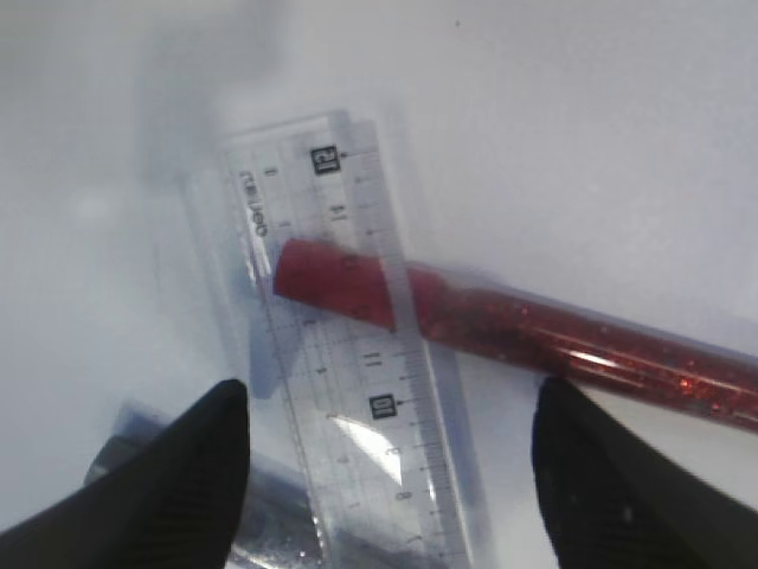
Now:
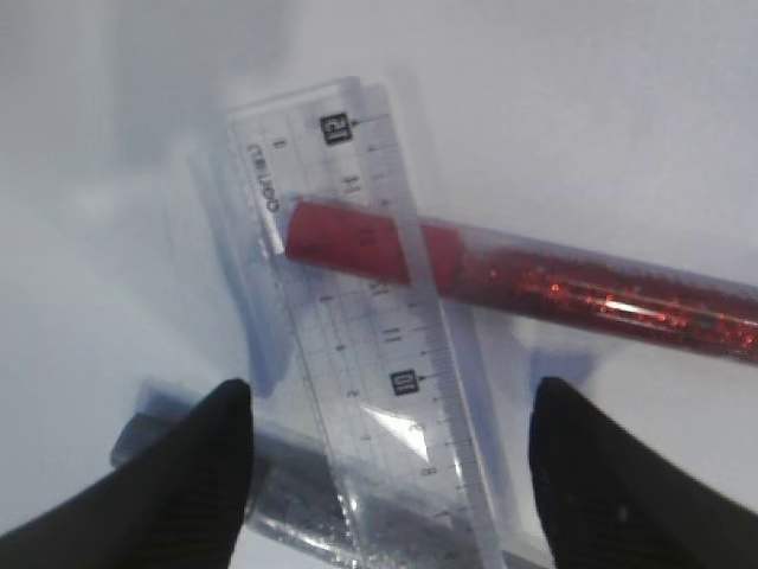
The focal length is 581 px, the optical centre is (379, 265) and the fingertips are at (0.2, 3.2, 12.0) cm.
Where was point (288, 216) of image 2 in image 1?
[277, 247]
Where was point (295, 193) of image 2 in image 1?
[284, 219]
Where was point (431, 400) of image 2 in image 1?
[408, 425]
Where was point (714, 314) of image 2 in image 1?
[674, 369]
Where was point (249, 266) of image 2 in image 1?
[234, 286]
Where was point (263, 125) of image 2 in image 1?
[255, 152]
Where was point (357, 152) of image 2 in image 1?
[344, 183]
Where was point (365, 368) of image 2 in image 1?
[345, 392]
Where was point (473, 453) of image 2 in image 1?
[447, 478]
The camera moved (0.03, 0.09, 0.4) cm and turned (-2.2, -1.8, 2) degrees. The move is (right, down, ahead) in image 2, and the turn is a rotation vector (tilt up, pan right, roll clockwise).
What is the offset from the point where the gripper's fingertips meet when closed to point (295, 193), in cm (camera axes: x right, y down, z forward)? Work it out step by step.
In image 1: (284, 219)
Lens distortion: small
Corrected for the turn = (284, 219) rotated by (2.2, 1.8, -2) degrees = (300, 200)
Parallax in y = 200 − 193 = 7 px, too small to triangulate
Depth ≈ 10.8 cm
Right of the camera = (x − centre x) × depth / focal length = (295 − 379) × 10.8 / 581 = -1.6 cm
Down from the camera = (y − centre y) × depth / focal length = (193 − 265) × 10.8 / 581 = -1.3 cm
From the fingertips = (right, down, depth) − fingertips = (-1.6, -1.3, 10.8) − (0.2, 3.2, 12.0) = (-1.8, -4.5, -1.2) cm
Would closing now pinch that exact spot? no
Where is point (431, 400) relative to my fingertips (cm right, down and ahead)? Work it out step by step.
In image 1: (408, 425)
Lens distortion: small
Corrected for the turn = (408, 425) rotated by (2.2, 1.8, -2) degrees = (431, 400)
Parallax in x = 431 − 431 = 0 px, too small to triangulate
Depth ≈ 11.9 cm
Right of the camera = (x − centre x) × depth / focal length = (431 − 379) × 11.9 / 581 = 1.1 cm
Down from the camera = (y − centre y) × depth / focal length = (400 − 265) × 11.9 / 581 = 2.8 cm
From the fingertips = (right, down, depth) − fingertips = (1.1, 2.8, 11.9) − (0.2, 3.2, 12.0) = (0.9, -0.4, -0.1) cm
Would closing now pinch that exact spot? yes
